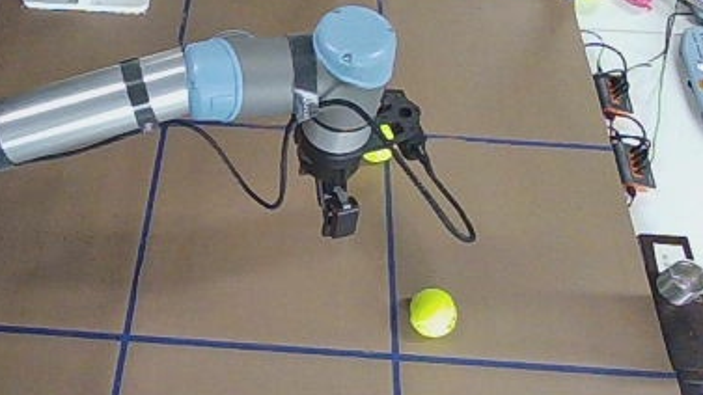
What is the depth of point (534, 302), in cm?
105.7
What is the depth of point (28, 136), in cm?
73.0
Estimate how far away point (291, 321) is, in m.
1.03
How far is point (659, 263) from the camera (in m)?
1.12
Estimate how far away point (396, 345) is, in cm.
101.3
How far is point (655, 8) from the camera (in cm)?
157.0
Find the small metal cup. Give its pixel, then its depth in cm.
(679, 282), 108.1 cm
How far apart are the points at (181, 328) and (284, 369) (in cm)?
16.3
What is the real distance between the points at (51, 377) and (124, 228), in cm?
25.3
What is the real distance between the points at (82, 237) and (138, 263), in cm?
10.7
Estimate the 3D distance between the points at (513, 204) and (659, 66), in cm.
58.8
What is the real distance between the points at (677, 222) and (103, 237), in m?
1.02
